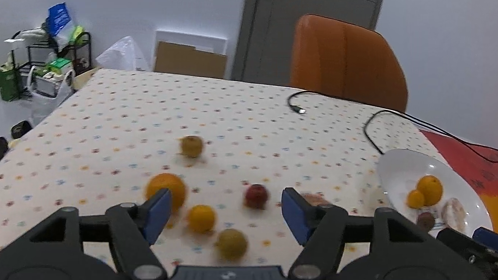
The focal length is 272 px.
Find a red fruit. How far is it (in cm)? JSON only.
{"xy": [257, 196], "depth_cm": 26.1}
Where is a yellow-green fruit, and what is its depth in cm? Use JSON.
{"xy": [232, 245], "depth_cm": 20.3}
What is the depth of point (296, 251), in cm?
22.7
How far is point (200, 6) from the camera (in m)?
1.555
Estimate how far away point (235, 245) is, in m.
0.204
